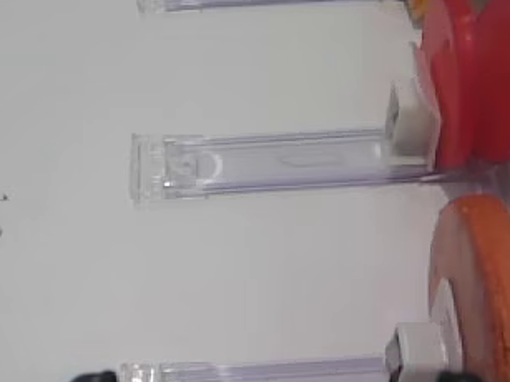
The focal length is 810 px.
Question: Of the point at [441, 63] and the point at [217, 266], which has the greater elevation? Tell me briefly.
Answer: It's the point at [441, 63].

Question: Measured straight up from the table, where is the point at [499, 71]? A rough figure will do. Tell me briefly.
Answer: It's 7 centimetres up.

